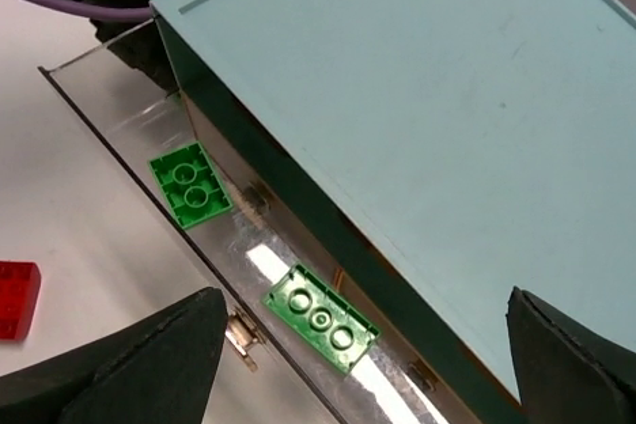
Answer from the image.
To fit around the small dark green lego at x=196, y=197, the fingers should spread 31 millimetres.
Along its longest axis, the small dark green lego at x=196, y=197 measures 46 millimetres.
The small dark green lego at x=196, y=197 has a depth from the camera of 307 millimetres.
